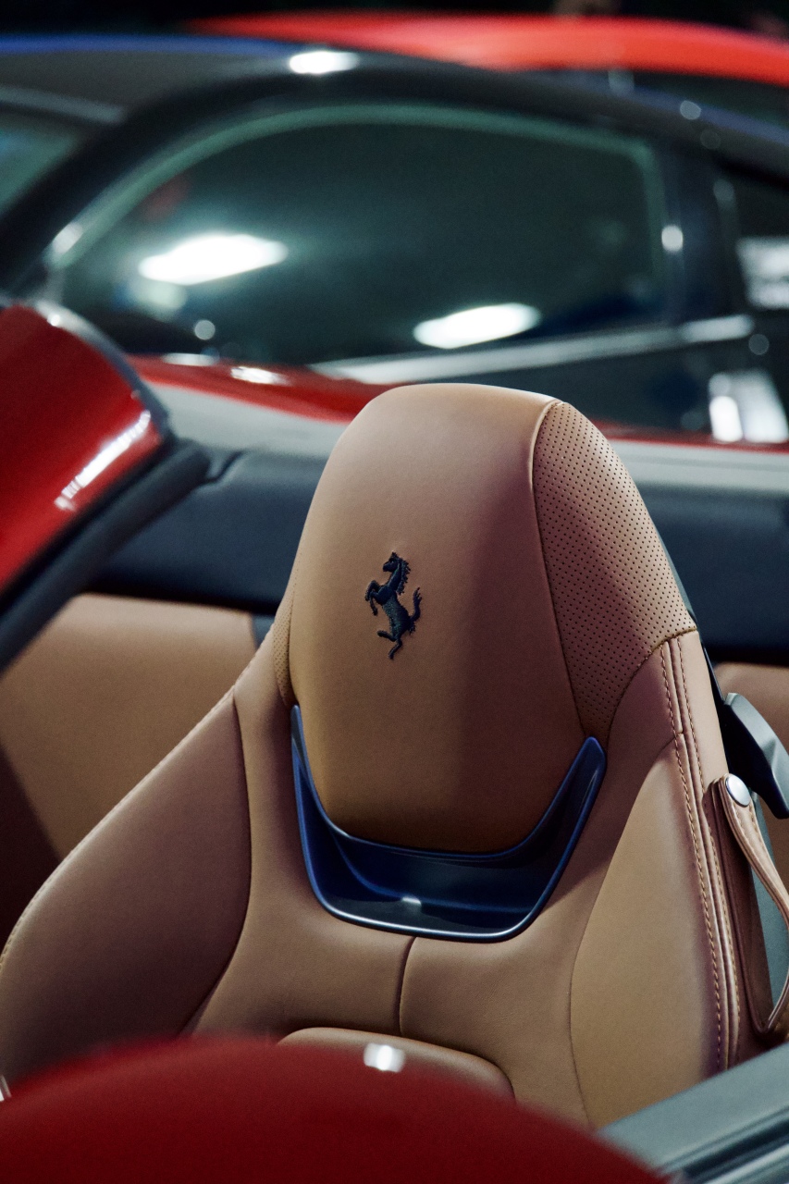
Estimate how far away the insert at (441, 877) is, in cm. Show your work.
Endpoints: (293, 778), (603, 778)
Real span ≈ 19.5 cm
Span in pixels = 603 - 293 = 310 px
Focal length ≈ 4450 px
Distance = focal length × real span / span in pixels = 4450 × 19.5 / 310 = 279.9 cm
